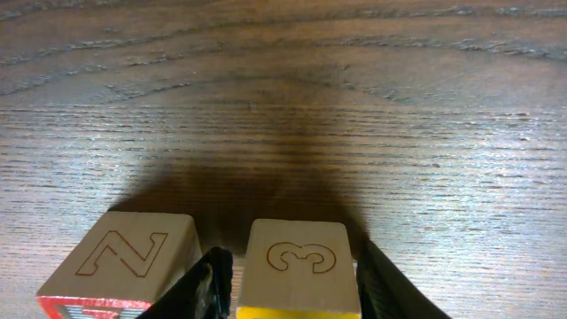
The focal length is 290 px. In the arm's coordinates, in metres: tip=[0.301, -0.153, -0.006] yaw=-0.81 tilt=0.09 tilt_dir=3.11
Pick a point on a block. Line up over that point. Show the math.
Block: pixel (298, 277)
Spot straight below the gripper: (282, 251)
Gap right in the picture ≈ 0.005 m
Gap up in the picture ≈ 0.014 m (as if seen from straight overhead; perspective puts the point's pixel below the landing spot)
Picture right, in the arm's axes = (cos(yaw), sin(yaw)) = (cos(-0.81), sin(-0.81)) = (0.689, -0.724)
Picture up, in the arm's axes = (-sin(yaw), cos(yaw)) = (0.724, 0.689)
Move = gap right × picture right + gap up × picture up = 0.005 × (0.689, -0.724) + 0.014 × (0.724, 0.689) = (0.014, 0.006) m
New position = tip + move = (0.301, -0.153) + (0.014, 0.006) = (0.315, -0.147) m
Distance to move = √(0.014² + 0.006²) = 0.015 m
Lined up before moving (within 0.02 m)? 0.015 < 0.02, so yes
